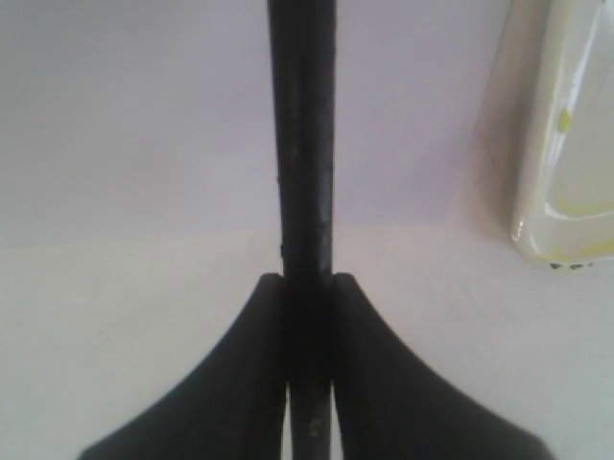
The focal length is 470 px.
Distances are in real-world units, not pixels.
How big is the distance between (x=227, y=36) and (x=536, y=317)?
0.167 meters

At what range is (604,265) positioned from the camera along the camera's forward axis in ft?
0.605

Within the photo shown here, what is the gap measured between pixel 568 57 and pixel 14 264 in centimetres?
17.4

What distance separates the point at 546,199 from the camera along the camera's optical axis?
15.2 cm

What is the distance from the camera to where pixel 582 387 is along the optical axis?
0.787 feet

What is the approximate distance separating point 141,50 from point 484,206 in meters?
0.114

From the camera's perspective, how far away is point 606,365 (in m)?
0.231

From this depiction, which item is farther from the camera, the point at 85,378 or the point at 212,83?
the point at 85,378

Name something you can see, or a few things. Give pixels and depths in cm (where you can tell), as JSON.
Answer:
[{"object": "brush", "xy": [301, 144]}, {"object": "tray", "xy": [555, 144], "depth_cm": 14.1}]

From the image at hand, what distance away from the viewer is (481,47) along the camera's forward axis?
0.408 feet

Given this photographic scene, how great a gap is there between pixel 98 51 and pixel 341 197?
7.8 cm

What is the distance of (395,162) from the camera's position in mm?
143

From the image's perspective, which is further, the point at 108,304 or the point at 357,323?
the point at 108,304

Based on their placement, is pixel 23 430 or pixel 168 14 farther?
pixel 23 430

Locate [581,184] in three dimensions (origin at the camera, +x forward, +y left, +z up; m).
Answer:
(0.154, -0.089, 0.008)

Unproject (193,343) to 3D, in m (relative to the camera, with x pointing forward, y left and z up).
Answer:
(0.182, 0.043, -0.051)

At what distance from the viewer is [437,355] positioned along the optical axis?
0.206 m

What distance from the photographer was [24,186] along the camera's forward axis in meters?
0.135
